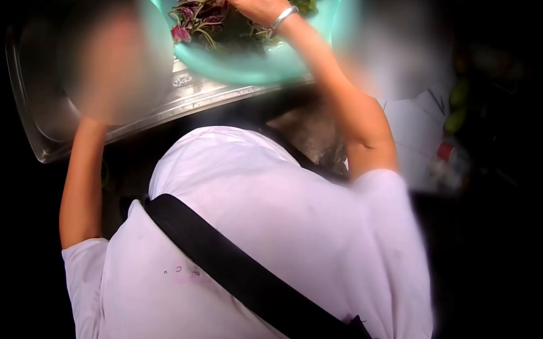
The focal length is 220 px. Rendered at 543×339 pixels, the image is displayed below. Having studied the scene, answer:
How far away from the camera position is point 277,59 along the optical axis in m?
0.394

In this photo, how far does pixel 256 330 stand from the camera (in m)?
0.108

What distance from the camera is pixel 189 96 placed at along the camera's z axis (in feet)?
1.163

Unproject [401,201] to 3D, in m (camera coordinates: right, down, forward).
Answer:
(0.142, 0.035, 0.206)

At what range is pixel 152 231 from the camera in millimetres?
153

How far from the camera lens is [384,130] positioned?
268mm

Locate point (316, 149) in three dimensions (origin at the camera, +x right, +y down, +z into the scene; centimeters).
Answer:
(13.9, -6.0, 65.9)

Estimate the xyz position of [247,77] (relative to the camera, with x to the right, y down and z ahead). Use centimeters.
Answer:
(-4.0, -16.3, 36.3)

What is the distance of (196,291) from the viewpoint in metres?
0.122

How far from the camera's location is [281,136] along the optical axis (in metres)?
0.895

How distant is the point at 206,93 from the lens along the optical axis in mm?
361

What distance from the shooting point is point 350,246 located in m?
0.160
